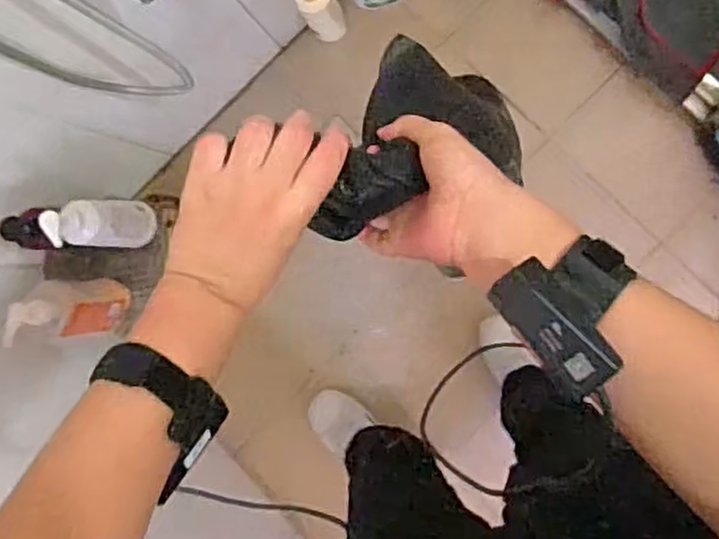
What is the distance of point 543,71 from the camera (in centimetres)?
143.5

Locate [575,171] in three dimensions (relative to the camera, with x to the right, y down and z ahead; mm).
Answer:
(454, -210, 1452)

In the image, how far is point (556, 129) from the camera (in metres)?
1.455

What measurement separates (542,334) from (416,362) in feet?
3.806

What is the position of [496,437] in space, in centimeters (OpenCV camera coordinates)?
(27.1, 31.7, 144.1)

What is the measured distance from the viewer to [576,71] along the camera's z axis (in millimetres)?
1410

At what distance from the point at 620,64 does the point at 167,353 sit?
123.5 cm

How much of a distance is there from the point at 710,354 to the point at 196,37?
1.010 m

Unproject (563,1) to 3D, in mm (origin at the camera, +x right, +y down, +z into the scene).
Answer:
(422, -552, 1375)

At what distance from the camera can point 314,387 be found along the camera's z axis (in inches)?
60.50

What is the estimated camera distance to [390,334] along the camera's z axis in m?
1.517

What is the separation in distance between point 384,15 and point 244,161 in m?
1.135

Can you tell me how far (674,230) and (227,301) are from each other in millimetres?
1178

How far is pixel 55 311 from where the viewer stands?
42.57 inches

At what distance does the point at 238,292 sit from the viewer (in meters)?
0.445

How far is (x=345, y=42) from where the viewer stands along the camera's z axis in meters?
1.491

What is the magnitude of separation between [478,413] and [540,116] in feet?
2.042

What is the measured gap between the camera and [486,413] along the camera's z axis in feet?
4.773
